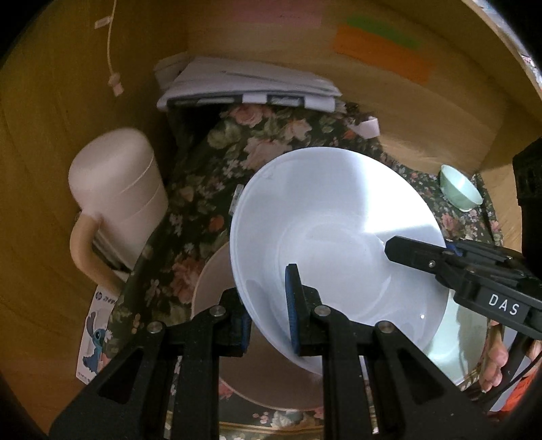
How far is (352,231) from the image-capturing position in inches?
5.92

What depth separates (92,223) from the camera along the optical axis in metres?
0.110

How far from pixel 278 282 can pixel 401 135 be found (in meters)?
0.435

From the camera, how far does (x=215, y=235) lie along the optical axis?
0.242m

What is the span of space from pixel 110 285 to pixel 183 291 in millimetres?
86

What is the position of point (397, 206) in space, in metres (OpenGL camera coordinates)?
(0.097, 0.009, -0.139)

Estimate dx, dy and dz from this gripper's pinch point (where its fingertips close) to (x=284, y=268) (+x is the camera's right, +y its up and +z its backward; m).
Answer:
(0.009, 0.002, -0.004)

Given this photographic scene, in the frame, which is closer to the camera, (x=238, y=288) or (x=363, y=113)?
(x=238, y=288)

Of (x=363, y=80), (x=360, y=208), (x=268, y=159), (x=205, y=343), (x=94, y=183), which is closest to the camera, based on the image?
(x=205, y=343)

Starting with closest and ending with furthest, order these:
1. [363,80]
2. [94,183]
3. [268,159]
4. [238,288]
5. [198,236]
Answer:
[238,288], [94,183], [198,236], [268,159], [363,80]

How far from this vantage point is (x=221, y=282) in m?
0.152

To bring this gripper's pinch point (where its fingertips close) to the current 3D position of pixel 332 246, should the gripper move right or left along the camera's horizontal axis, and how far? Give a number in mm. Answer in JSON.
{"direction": "right", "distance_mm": 45}

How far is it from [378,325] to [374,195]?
108mm

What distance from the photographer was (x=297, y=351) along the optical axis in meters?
0.067

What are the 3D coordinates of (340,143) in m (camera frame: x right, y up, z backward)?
(0.101, 0.108, -0.276)

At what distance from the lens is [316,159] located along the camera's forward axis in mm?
135

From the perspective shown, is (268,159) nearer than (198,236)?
No

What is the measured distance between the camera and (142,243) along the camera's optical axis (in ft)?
0.519

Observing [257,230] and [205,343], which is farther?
[257,230]

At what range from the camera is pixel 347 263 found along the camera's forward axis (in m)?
0.139

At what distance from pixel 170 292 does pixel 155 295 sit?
0.023 meters

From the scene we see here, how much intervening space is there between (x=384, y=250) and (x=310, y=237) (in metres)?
0.058

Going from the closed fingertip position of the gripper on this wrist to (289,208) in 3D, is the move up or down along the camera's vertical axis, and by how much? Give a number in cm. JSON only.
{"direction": "up", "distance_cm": 4.2}

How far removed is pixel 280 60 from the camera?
28.7 cm

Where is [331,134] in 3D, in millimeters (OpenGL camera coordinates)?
(83, 116, -264)

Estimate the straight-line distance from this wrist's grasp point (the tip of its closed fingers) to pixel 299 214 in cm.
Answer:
4.6

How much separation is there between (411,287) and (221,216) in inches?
8.82
